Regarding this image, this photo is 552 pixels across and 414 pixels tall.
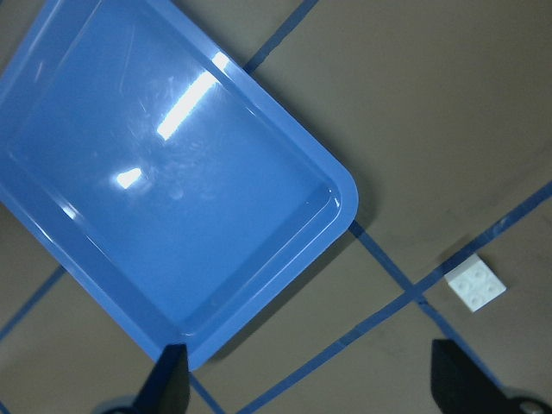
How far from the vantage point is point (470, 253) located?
339 mm

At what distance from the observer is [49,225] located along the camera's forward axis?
407mm

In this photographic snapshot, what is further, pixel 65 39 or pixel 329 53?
pixel 65 39

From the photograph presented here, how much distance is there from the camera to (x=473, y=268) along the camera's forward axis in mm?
322

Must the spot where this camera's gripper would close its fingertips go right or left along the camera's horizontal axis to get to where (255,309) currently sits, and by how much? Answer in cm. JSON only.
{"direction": "left", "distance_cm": 3.2}

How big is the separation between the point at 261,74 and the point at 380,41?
0.104 m

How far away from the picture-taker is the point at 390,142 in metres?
0.340

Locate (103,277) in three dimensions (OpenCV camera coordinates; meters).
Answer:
(-0.177, 0.071, 0.407)

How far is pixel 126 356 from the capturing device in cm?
44.1

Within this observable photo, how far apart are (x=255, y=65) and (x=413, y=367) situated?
0.308 meters

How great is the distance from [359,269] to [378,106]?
0.144 meters

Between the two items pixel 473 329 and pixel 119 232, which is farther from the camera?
pixel 119 232

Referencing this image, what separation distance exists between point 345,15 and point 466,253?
224 millimetres

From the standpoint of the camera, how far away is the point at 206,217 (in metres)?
0.390

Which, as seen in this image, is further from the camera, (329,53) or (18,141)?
(18,141)

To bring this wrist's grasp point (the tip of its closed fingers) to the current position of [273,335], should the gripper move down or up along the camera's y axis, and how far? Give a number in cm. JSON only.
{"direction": "down", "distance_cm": 6.9}

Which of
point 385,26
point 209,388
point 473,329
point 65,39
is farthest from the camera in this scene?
point 209,388

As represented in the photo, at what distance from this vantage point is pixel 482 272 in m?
0.319

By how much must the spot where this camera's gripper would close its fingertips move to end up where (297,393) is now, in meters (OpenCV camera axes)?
(0.008, 0.128, 0.239)

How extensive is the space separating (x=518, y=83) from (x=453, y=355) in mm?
264

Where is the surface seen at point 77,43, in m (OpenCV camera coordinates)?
(-0.196, -0.160, 0.391)

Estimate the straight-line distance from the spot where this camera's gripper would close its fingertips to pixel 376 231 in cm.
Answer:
21.2

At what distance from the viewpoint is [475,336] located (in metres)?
0.349

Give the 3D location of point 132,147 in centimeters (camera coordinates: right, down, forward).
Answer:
(-14.3, -5.9, 39.6)

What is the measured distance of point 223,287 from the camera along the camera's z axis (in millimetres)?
398

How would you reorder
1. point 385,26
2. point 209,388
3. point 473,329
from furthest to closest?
1. point 209,388
2. point 473,329
3. point 385,26

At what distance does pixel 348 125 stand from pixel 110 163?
0.781 ft
